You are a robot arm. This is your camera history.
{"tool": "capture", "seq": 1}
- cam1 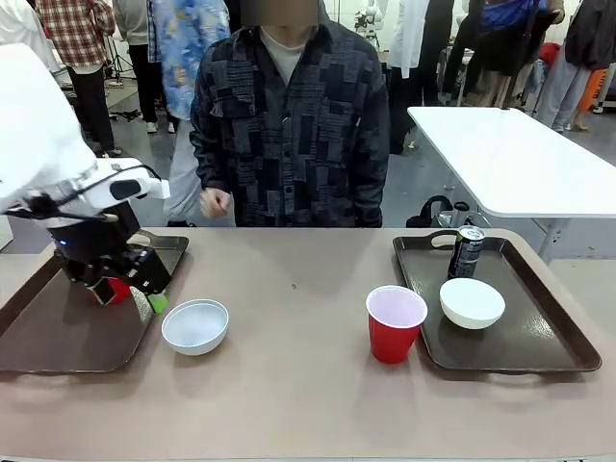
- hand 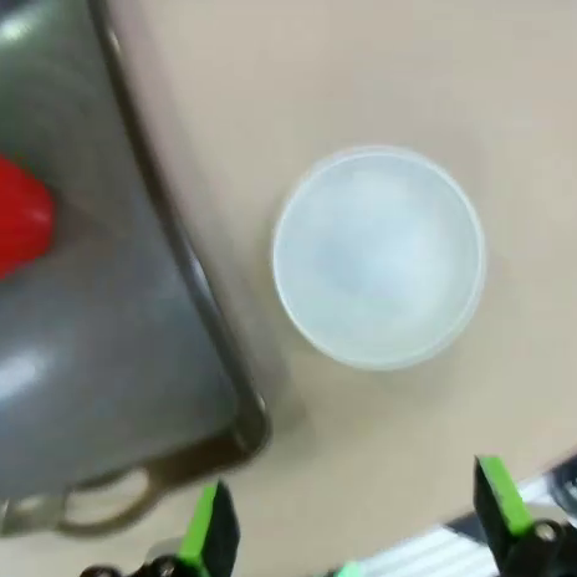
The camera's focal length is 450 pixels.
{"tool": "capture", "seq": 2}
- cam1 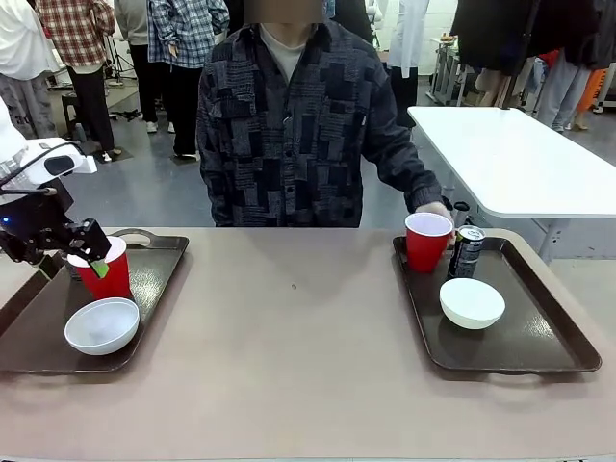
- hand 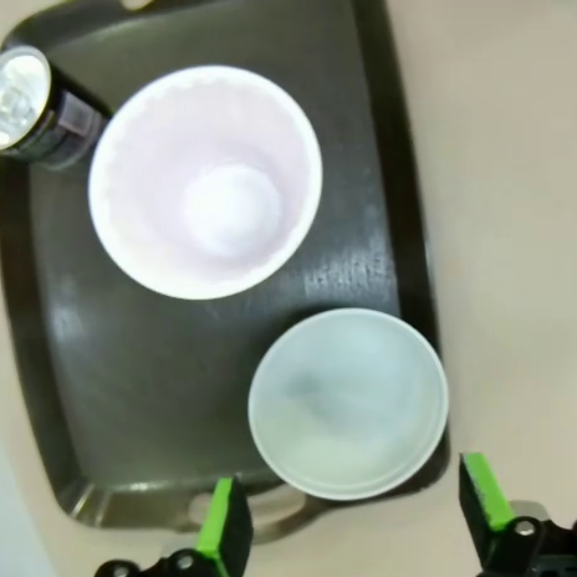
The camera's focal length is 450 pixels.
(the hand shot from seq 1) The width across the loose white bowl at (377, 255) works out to 5.0 inches.
